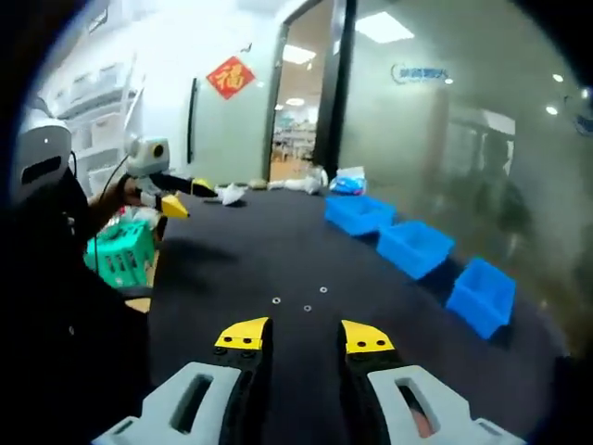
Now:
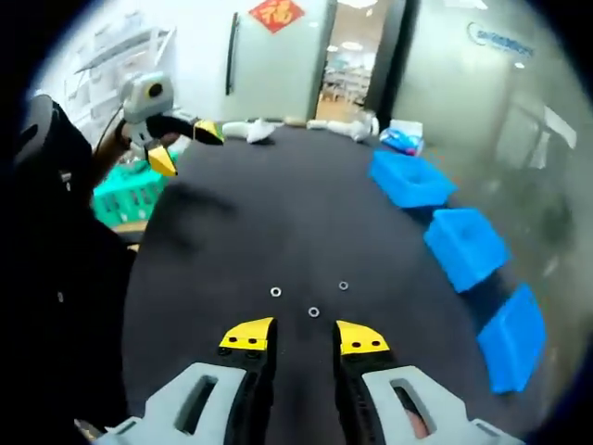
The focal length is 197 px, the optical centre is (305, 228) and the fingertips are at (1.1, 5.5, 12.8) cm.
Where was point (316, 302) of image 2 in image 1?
[306, 303]
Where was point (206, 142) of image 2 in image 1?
[203, 196]
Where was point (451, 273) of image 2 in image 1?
[406, 268]
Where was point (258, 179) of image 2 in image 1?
[240, 231]
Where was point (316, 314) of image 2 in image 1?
[308, 310]
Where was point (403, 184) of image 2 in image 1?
[354, 218]
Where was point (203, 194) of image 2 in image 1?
[201, 245]
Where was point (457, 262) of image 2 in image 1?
[409, 260]
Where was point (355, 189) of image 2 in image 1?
[316, 229]
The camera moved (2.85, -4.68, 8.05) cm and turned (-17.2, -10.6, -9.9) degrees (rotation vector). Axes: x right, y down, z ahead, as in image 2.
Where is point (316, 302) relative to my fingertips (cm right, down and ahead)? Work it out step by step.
Match in image 1: (306, 303)
Lens distortion: small
Without the rotation = (306, 303) rotated by (17.2, 10.6, 9.9) degrees = (334, 243)
Shift in y = 243 - 302 = -59 px
Pixels from centre = 243 - 228 = 15 px
Depth = (focal length * move down - pixels from centre * move ahead) / shift = (197 * (-4.68) - 15 * 8.05) / (-59) = (-921.96 - 120.75) / (-59) = -1042.71 / (-59) = 17.7 cm
Right of the camera: about 1.0 cm
Down from the camera: about 6.9 cm
Offset = (right, down, depth) - fingertips = (1.0, 6.9, 17.7) - (1.1, 5.5, 12.8) = (-0.1, 1.4, 4.9) cm
Between the fingers? no
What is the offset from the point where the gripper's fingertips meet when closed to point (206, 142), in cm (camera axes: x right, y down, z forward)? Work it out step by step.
Match in image 1: (203, 196)
Lens distortion: too large to triangulate
Estimated depth: about 22.1 cm
Right of the camera: about -13.4 cm
Down from the camera: about -11.6 cm
Offset = (right, down, depth) - fingertips = (-13.4, -11.6, 22.1) - (1.1, 5.5, 12.8) = (-14.5, -17.1, 9.3) cm
Between the fingers? no
